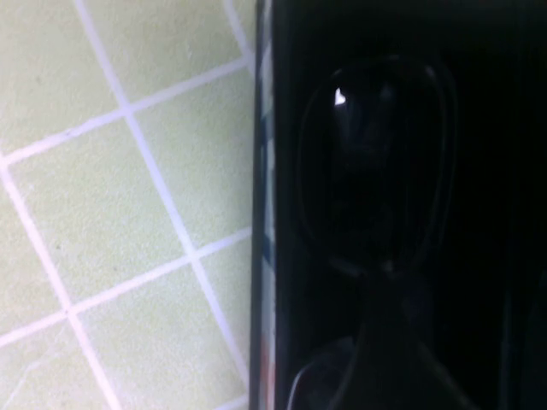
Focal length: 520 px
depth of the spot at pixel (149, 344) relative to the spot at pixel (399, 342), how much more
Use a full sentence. The depth gap between the spot at pixel (399, 342) and the farther spot at pixel (149, 344) is 0.084 m.
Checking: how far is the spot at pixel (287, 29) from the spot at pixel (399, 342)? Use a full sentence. The estimated distance from the spot at pixel (399, 342) to the spot at pixel (287, 29) is 0.102 m.
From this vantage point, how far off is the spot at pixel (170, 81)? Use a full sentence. In this image, the depth of the spot at pixel (170, 81) is roughly 0.158 m.
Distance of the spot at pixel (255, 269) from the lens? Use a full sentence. The estimated depth of the spot at pixel (255, 269) from the camera is 0.164 m.
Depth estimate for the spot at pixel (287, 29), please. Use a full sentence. Seen from the camera, the spot at pixel (287, 29) lies at a depth of 0.149 m.
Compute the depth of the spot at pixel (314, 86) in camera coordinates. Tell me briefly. The depth of the spot at pixel (314, 86) is 0.148 m.
